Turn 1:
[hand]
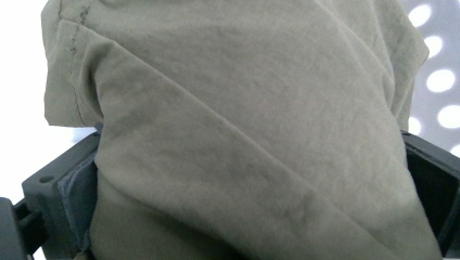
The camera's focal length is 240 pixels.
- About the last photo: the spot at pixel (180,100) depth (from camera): 65mm
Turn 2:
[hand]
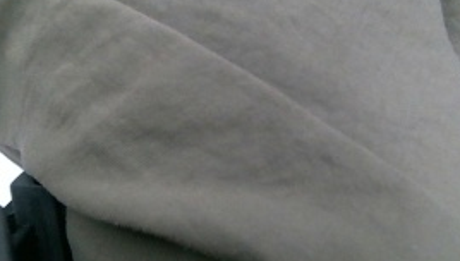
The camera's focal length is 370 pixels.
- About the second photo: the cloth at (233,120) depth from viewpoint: 62mm
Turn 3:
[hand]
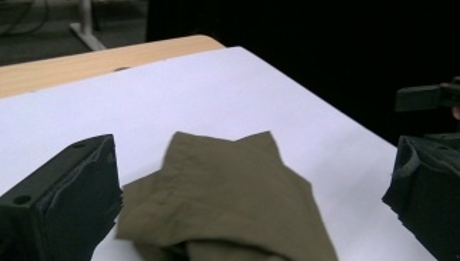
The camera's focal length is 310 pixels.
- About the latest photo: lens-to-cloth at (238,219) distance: 203mm
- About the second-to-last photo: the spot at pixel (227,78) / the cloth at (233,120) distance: 8mm
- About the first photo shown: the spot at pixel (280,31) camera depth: 69mm
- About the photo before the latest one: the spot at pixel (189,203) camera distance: 60mm
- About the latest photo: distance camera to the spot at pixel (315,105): 527mm
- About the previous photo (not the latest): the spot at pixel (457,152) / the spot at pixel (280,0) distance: 42mm
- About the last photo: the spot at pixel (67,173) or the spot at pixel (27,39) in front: the spot at pixel (67,173)
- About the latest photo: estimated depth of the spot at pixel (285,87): 551mm
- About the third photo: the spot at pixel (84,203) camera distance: 76mm
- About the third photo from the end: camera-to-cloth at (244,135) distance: 61mm
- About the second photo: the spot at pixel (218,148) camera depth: 62mm
